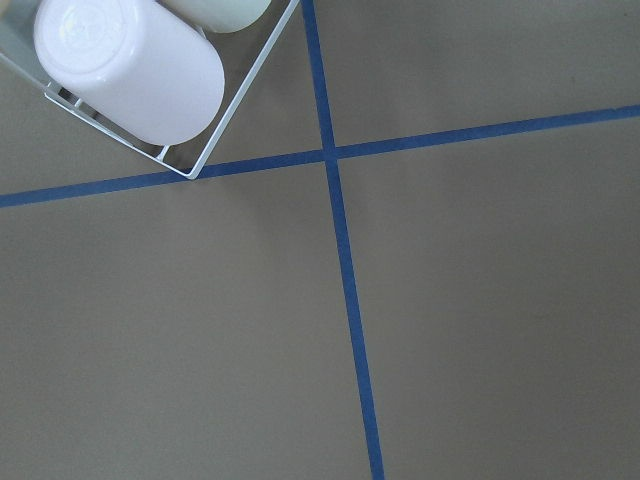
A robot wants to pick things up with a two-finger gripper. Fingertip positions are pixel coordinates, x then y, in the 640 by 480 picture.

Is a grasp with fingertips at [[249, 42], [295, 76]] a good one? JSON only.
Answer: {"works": false, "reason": "off_balance"}

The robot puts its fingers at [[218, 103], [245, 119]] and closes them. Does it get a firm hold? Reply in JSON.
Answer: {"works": true}

